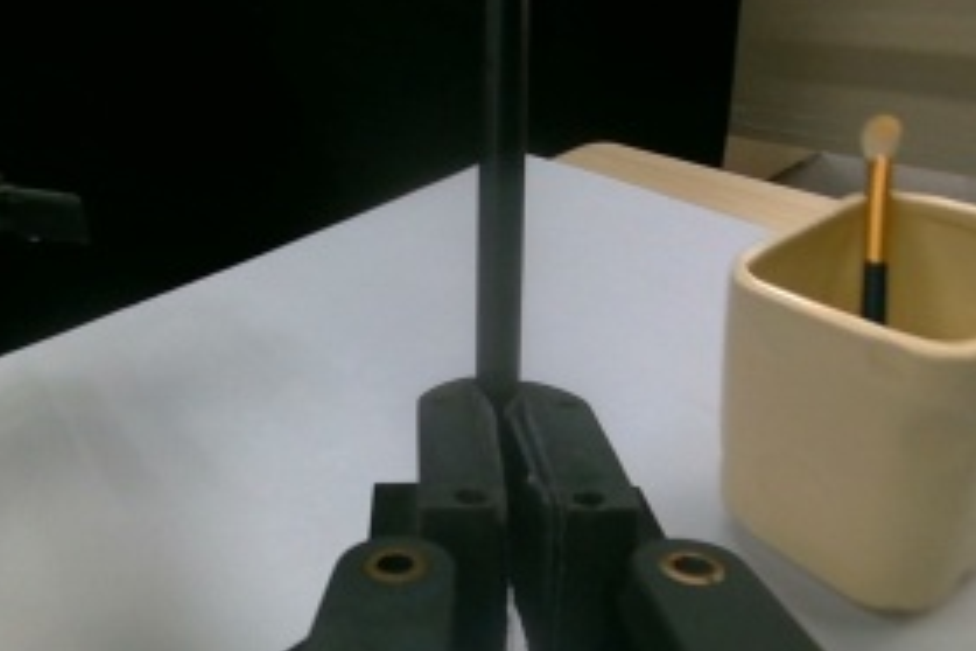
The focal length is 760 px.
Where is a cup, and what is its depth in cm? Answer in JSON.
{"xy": [897, 421], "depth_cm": 20.5}
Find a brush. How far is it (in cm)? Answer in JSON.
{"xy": [879, 131], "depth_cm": 25.3}
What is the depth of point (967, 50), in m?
1.26
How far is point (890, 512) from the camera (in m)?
0.22
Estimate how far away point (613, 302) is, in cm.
44.6
